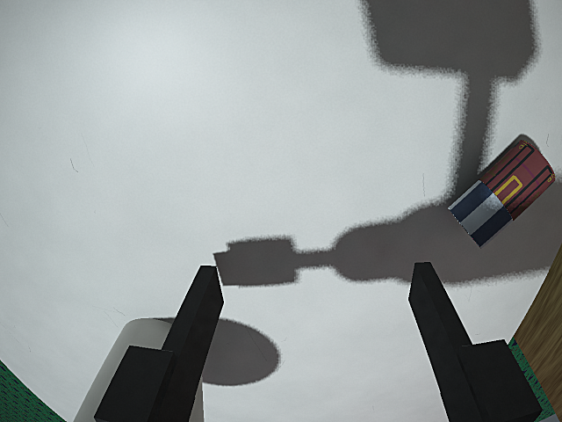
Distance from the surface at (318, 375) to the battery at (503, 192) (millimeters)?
182
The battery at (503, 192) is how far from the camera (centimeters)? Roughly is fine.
12
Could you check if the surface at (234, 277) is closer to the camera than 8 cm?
no
